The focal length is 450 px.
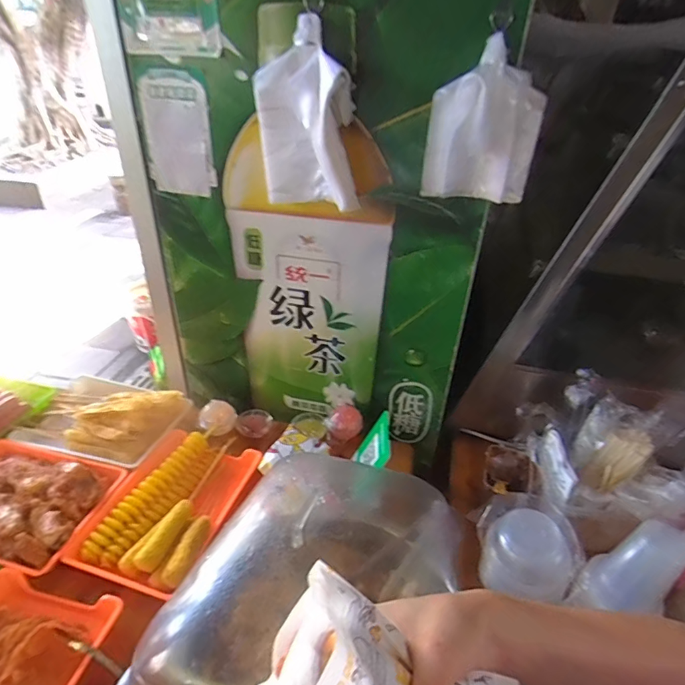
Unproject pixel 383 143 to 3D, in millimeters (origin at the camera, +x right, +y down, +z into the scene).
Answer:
(64, -309, 698)

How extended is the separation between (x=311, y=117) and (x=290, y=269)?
0.931 feet

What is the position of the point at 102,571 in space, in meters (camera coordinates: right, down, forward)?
(-0.369, 0.352, 0.691)

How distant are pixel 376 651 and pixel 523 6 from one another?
73.0 centimetres

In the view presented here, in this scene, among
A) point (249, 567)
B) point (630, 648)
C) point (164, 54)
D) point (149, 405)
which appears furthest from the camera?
point (149, 405)

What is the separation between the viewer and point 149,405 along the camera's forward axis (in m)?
0.923

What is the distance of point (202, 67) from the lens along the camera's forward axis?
27.75 inches

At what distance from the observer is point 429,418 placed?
95.3 centimetres

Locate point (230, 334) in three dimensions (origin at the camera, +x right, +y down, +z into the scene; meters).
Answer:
(-0.239, -0.018, 0.962)

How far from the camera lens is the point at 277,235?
32.17 inches

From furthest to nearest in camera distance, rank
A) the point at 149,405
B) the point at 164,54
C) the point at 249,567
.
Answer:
the point at 149,405 → the point at 164,54 → the point at 249,567

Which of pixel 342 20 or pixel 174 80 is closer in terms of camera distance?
pixel 342 20

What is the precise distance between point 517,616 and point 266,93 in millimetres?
705

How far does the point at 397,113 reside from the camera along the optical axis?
0.694 meters

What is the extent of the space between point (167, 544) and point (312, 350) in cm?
43.2

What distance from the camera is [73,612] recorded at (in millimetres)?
648

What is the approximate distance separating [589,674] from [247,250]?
0.756m

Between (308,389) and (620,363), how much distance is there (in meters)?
0.709

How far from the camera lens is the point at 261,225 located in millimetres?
814

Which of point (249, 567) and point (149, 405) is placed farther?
point (149, 405)

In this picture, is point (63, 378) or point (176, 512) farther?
point (63, 378)

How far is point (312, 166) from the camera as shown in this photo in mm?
723

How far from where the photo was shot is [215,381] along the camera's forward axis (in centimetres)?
104.1
